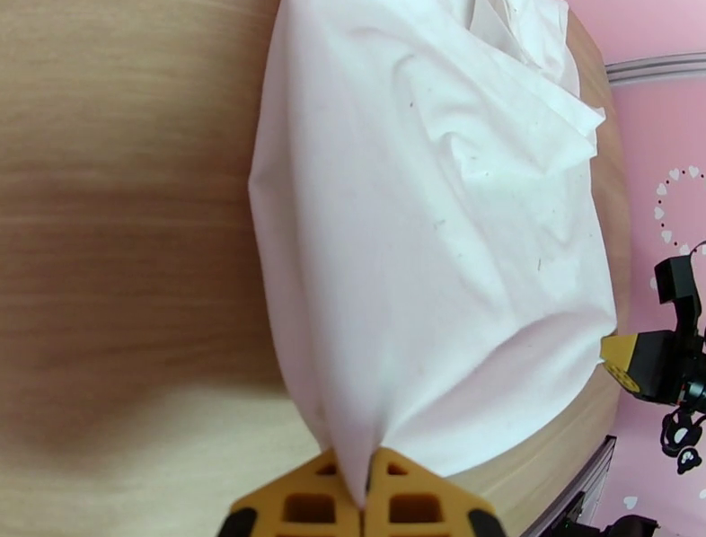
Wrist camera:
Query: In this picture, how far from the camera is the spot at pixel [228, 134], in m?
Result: 0.117 meters.
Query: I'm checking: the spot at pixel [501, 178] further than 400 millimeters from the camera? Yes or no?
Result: No
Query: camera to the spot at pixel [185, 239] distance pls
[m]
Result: The spot at pixel [185, 239] sits about 0.110 meters away.
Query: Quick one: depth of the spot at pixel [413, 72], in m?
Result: 0.150 meters.
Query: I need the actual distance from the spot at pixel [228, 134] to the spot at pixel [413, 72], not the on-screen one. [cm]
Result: Straight line: 8.7 centimeters.
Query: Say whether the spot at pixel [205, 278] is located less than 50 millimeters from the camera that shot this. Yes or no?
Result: No
